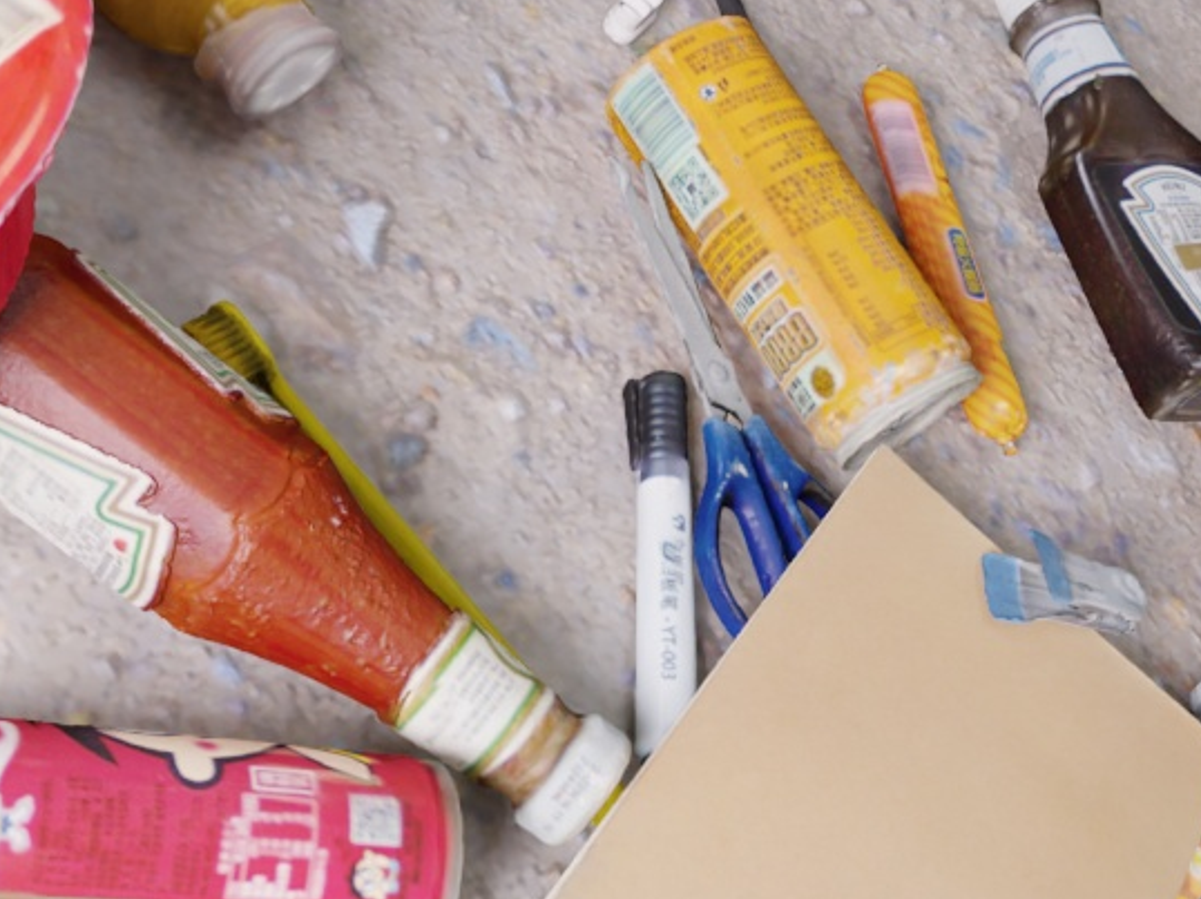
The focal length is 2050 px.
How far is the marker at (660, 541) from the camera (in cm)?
59.9
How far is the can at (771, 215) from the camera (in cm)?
66.3
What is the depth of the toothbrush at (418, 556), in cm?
55.7
